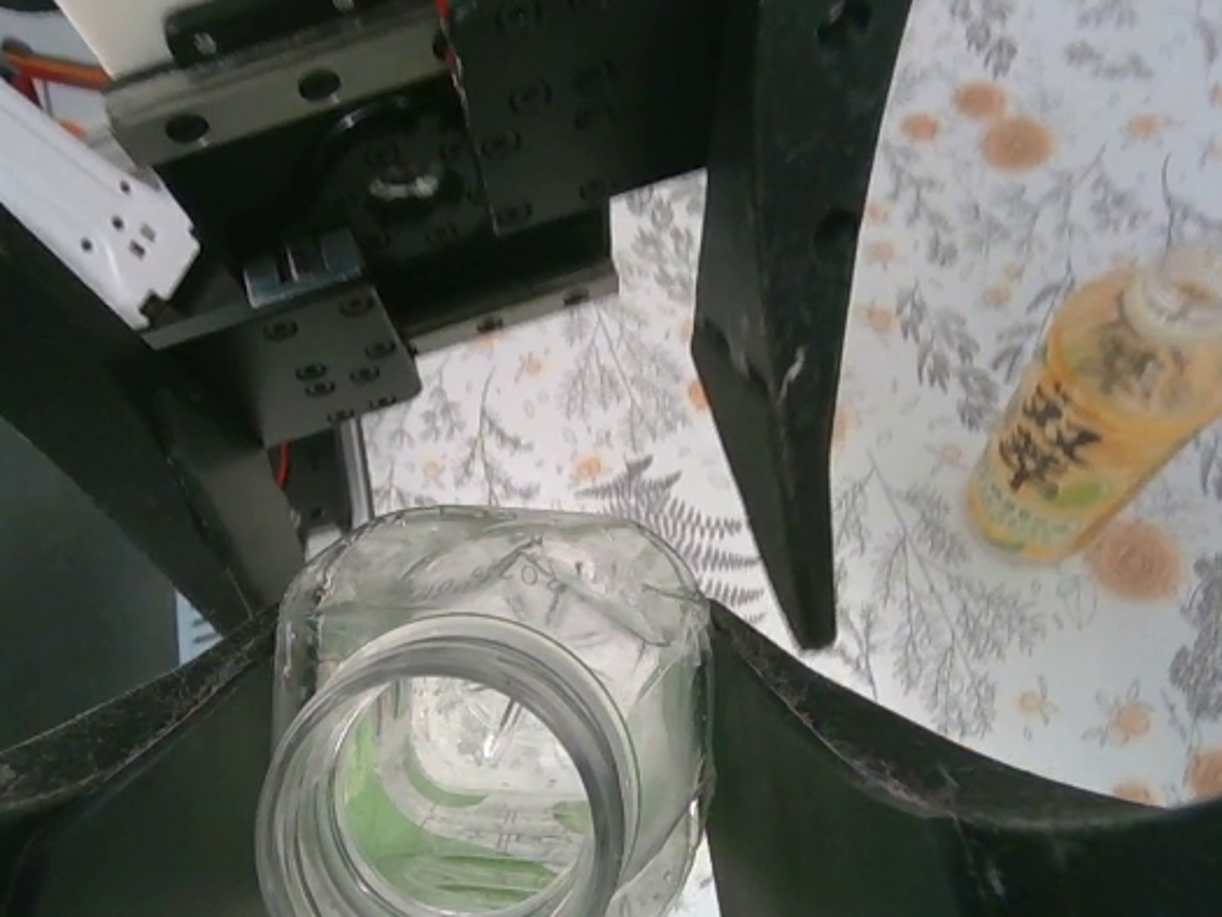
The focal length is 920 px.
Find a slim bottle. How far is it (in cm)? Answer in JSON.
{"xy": [1141, 366], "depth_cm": 29.9}
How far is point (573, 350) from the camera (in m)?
0.566
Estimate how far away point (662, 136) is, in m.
0.143
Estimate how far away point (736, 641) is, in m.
0.120
